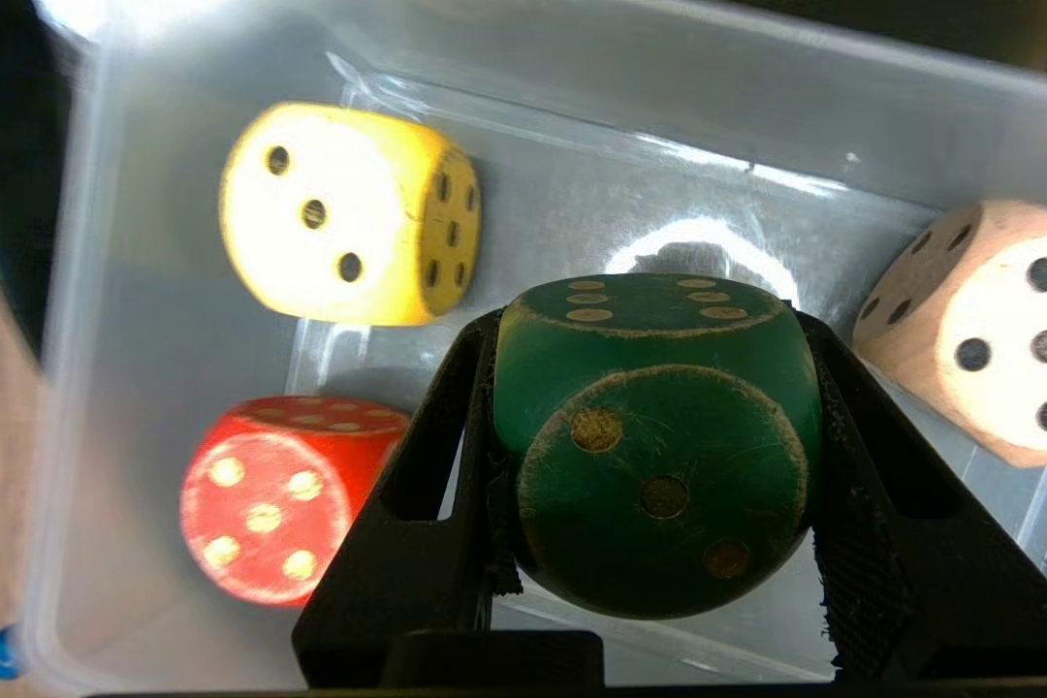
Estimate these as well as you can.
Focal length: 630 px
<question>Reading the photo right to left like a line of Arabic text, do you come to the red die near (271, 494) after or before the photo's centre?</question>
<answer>after</answer>
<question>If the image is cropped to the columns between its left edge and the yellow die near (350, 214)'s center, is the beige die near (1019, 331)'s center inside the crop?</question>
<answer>no</answer>
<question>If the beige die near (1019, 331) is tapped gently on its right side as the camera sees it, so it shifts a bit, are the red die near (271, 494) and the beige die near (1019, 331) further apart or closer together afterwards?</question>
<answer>closer together</answer>
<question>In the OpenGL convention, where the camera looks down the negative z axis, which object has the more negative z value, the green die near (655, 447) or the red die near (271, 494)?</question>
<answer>the red die</answer>
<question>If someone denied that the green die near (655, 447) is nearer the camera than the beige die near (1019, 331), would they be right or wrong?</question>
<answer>wrong</answer>
